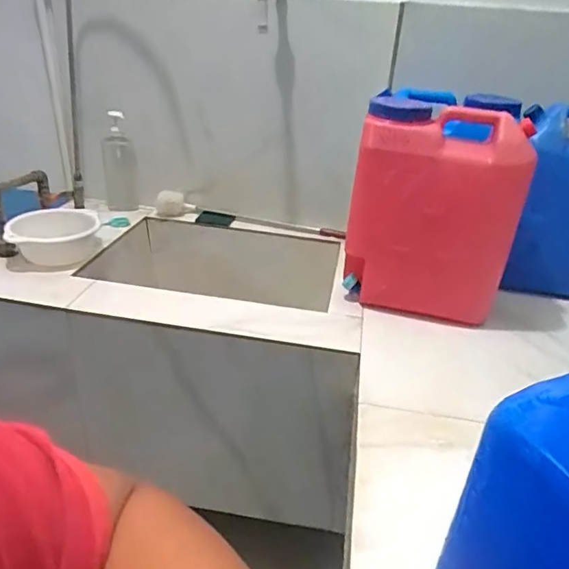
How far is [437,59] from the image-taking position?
125.5 cm

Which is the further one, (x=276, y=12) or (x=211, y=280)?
(x=211, y=280)

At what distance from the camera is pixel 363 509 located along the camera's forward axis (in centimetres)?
65.2

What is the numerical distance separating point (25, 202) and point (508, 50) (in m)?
1.484

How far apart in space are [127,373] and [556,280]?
39.13 inches

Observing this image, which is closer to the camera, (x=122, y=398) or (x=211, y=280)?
(x=122, y=398)

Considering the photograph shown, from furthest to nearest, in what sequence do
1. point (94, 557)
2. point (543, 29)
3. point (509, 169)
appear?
1. point (543, 29)
2. point (509, 169)
3. point (94, 557)

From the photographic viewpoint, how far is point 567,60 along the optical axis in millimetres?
1317

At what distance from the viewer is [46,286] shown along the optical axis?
1.088 metres

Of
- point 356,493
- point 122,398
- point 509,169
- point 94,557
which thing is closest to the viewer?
point 94,557

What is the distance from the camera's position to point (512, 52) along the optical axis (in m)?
1.290

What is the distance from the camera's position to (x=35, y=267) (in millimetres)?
1186

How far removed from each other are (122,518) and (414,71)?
125.8 cm

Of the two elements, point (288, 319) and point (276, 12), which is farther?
point (276, 12)

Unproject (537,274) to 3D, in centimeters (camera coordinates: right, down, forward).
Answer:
(58.7, -2.3, 114.5)

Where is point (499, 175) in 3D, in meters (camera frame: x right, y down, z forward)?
(0.382, -0.193, 0.882)

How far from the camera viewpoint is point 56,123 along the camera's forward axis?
145.8cm

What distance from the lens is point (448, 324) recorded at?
107.0cm

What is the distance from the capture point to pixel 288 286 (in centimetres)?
146.3

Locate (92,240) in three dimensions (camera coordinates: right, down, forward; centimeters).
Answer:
(-46.9, -10.6, 121.6)

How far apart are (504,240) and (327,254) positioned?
577 millimetres

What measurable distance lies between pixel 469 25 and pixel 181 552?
4.301 feet

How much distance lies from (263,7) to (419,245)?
2.179 ft
